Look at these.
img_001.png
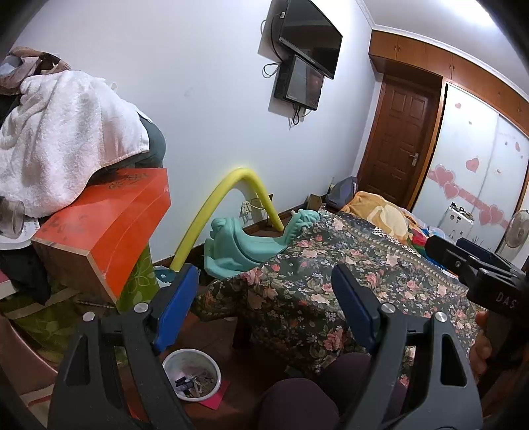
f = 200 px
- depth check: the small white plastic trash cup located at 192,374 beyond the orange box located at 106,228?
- Yep.
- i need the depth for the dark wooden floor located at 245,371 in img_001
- 63.3 centimetres.
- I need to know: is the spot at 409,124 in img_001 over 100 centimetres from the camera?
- Yep.
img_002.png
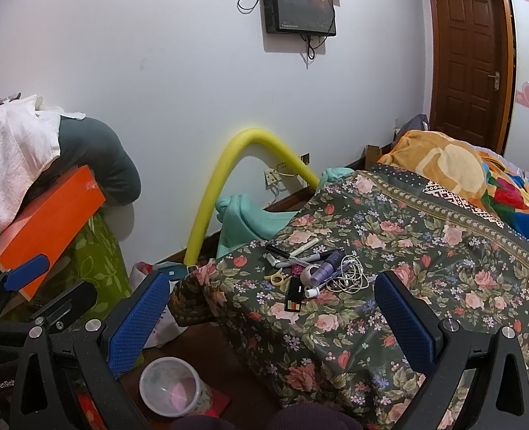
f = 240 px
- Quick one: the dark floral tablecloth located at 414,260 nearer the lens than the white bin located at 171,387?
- Yep.
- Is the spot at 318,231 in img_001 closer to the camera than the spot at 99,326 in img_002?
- Nope.
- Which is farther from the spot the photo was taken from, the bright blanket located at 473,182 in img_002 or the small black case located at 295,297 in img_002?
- The bright blanket.
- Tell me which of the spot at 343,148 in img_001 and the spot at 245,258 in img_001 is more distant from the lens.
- The spot at 343,148 in img_001.
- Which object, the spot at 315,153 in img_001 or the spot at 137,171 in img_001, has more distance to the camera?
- The spot at 315,153 in img_001.
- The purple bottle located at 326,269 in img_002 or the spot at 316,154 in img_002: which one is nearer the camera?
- The purple bottle located at 326,269 in img_002.
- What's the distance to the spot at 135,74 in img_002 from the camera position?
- 64.4 centimetres.
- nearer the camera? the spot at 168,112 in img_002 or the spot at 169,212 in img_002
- The spot at 168,112 in img_002.
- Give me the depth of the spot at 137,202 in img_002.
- 86.2 centimetres.
